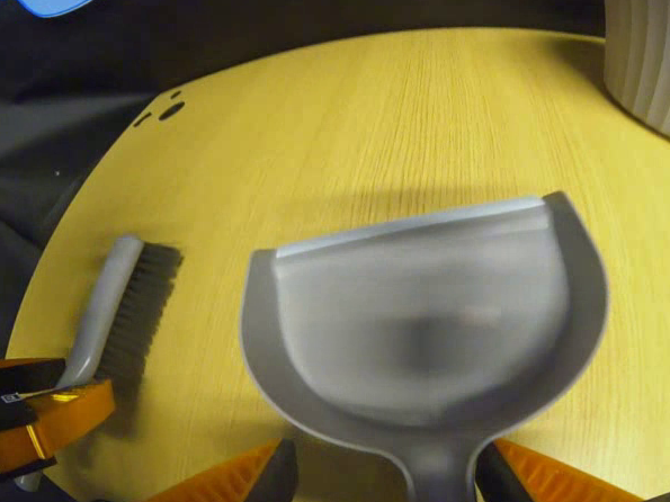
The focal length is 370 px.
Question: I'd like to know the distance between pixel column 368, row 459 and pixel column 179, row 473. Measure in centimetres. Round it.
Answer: 12 cm

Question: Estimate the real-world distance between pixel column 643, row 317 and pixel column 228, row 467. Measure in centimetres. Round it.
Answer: 21 cm

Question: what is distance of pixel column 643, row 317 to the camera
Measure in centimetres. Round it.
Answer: 13 cm

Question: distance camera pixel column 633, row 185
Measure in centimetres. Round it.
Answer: 17 cm

